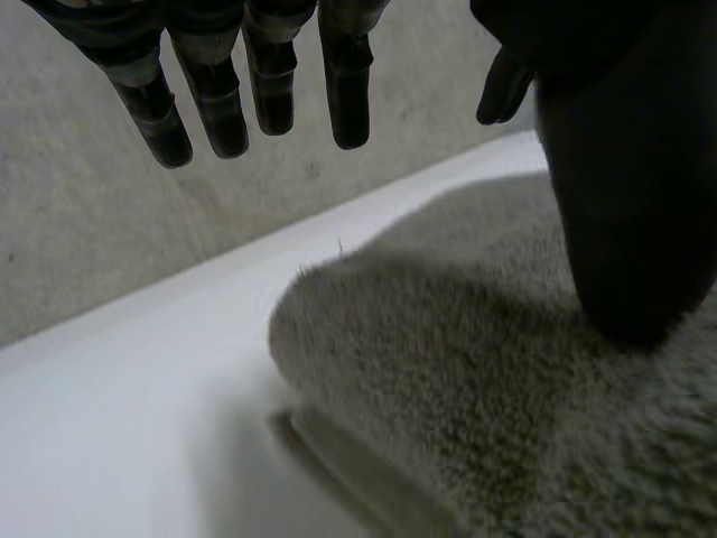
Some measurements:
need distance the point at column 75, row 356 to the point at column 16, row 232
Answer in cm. 20.6
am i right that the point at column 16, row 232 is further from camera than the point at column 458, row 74 no
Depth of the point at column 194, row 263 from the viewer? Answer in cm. 64.3
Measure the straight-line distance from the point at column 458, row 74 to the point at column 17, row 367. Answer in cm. 81.3
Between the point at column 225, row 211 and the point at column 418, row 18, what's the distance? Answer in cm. 47.9
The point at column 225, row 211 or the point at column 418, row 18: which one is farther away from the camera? point at column 418, row 18
